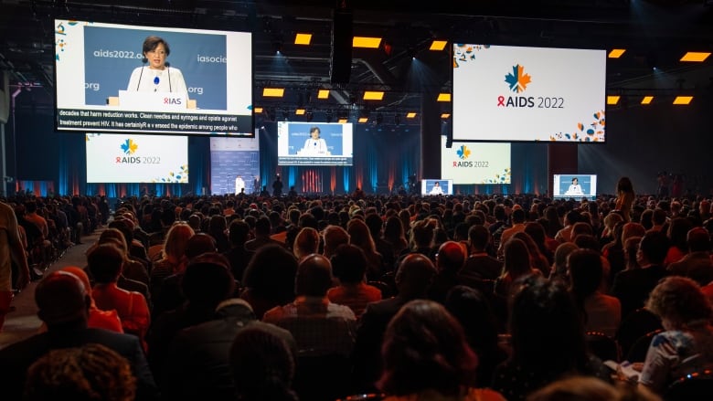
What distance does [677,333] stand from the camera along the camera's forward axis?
2572mm

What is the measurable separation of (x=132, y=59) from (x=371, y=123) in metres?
27.1

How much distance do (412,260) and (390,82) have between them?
758 inches

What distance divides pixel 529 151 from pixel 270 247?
114 ft

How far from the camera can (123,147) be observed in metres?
26.1

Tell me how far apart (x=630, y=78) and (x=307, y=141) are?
15247 millimetres

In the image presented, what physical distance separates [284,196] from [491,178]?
14972mm

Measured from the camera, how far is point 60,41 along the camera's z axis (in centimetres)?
1100

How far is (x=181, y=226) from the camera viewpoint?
5.45m

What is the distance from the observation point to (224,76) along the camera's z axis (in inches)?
467

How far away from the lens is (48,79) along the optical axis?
80.9 ft

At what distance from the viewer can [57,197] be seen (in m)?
18.3

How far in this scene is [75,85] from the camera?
36.5ft

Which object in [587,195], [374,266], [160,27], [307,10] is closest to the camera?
[374,266]

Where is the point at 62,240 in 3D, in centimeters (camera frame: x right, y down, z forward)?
(-676, 92, 1412)

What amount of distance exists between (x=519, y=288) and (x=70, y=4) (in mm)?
13459

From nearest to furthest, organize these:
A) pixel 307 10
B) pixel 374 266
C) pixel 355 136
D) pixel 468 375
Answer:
pixel 468 375, pixel 374 266, pixel 307 10, pixel 355 136

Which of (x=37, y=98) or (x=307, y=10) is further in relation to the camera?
(x=37, y=98)

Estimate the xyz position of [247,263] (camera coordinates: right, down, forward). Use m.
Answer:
(-1.00, 0.58, 5.62)

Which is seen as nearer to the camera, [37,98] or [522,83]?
[522,83]

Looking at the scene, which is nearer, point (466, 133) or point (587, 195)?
point (466, 133)

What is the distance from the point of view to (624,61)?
76.6 ft

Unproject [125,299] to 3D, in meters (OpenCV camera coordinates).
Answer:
(-1.37, 0.59, 3.64)
